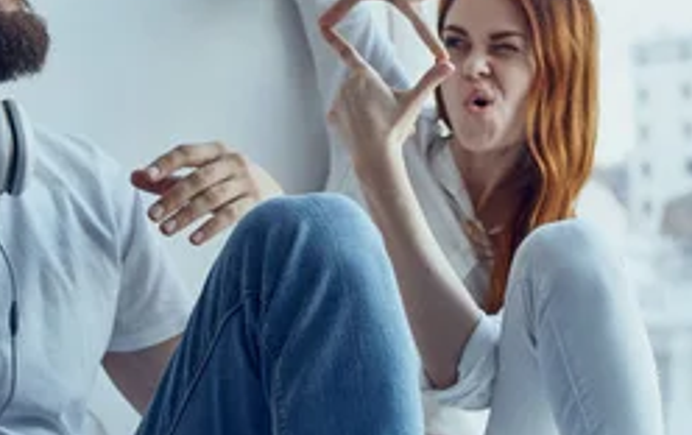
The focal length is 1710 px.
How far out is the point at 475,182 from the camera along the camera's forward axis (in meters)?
2.16

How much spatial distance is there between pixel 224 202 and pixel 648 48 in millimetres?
847

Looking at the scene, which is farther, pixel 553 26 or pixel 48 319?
pixel 553 26

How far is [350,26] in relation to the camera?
2.28 metres

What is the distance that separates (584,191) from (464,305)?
56 centimetres

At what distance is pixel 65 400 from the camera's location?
1.69 m

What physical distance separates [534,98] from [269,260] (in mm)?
735

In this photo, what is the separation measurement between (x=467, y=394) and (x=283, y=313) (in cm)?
50

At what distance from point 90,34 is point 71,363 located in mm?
562

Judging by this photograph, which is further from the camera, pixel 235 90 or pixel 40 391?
pixel 235 90

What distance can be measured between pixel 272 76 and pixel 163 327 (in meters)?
0.57

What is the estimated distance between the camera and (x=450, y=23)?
7.08ft

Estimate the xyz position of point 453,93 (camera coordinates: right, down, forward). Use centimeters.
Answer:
(13, -15, 212)

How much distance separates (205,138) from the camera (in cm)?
224

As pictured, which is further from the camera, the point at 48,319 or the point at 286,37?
the point at 286,37

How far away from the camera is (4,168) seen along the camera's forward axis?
168 centimetres

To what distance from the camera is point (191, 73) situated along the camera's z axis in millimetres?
2225

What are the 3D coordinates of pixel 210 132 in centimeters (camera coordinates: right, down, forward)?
(-18, -11, 225)

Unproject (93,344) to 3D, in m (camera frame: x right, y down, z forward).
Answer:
(-0.26, 0.13, 1.75)

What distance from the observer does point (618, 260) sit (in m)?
1.72

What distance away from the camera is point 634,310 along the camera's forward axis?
5.58ft
